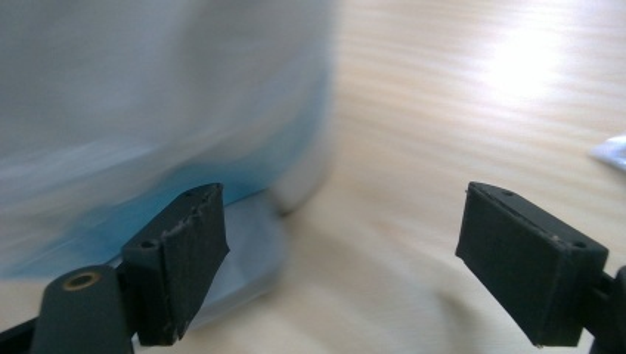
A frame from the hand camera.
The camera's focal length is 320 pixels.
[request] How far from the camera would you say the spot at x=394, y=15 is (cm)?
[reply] 22.0 centimetres
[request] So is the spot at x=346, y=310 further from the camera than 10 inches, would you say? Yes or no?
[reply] No
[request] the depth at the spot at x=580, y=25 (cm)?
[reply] 18.0 centimetres
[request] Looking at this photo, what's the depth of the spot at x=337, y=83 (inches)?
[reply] 7.6 inches
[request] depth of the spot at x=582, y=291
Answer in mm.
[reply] 62 millimetres
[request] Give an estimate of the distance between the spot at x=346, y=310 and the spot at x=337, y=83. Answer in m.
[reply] 0.128 metres
